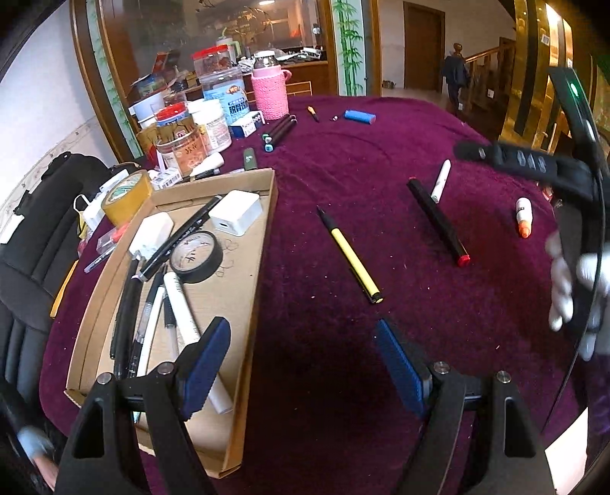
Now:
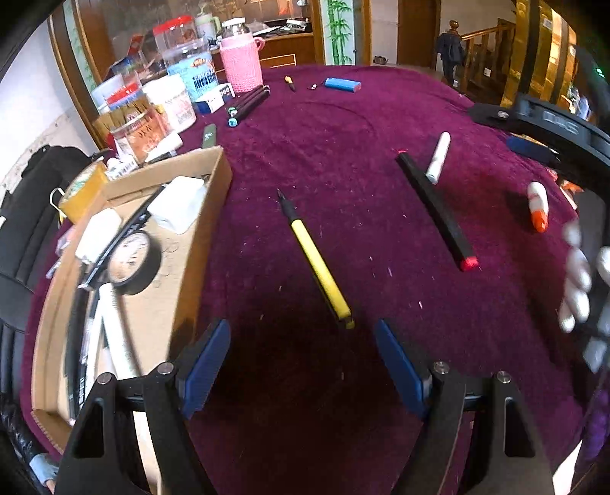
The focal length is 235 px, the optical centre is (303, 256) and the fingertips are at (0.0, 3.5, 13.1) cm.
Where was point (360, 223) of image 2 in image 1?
[382, 232]
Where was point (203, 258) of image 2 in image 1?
[264, 254]
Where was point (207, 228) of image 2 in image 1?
[264, 233]
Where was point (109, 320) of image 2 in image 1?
[174, 302]
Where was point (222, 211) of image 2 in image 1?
[272, 221]
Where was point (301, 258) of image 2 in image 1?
[340, 257]
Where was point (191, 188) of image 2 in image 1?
[249, 200]
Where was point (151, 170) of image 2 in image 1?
[204, 183]
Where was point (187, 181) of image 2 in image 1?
[244, 194]
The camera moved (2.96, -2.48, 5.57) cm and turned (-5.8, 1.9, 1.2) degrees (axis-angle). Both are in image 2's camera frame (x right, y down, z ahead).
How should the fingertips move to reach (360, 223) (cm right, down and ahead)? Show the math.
In image 1: (382, 232)
Lens distortion: small
With the camera's turn undone = (382, 232) rotated by (5.8, -1.9, -1.2) degrees = (374, 206)
Parallax in y = 206 - 223 = -17 px
Pixels from centre = 206 - 256 = -50 px
Depth = (focal length * move down - pixels from centre * move ahead) / parallax = (235 * (-2.48) - (-50) * 5.57) / (-17) = (-582.8 - (-278.5)) / (-17) = -304.3 / (-17) = 17.9 cm
Right of the camera ≈ 4.5 cm
Down from the camera ≈ -2.6 cm
From the fingertips = (right, down, depth) - fingertips = (4.5, -2.6, 17.9) - (0.0, 3.5, 13.1) = (4.5, -6.1, 4.8) cm
If I closed now, would that point be between the fingertips? no
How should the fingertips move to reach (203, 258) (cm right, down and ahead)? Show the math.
In image 1: (264, 254)
Lens distortion: too large to triangulate
Depth ≈ 16.2 cm
Right of the camera ≈ -7.3 cm
Down from the camera ≈ 0.2 cm
From the fingertips = (right, down, depth) - fingertips = (-7.3, 0.2, 16.2) - (0.0, 3.5, 13.1) = (-7.3, -3.3, 3.1) cm
If I closed now, would that point be between the fingertips? no
